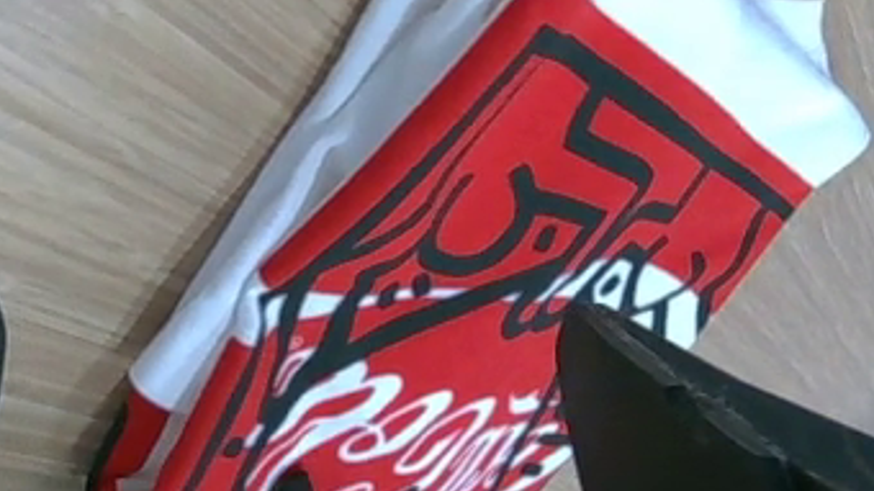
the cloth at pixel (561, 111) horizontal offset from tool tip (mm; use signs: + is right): 71
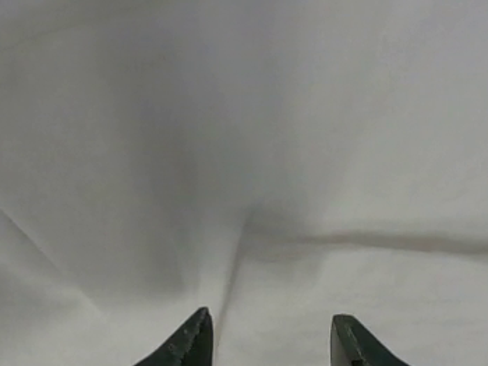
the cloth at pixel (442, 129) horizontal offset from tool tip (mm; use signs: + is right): 47
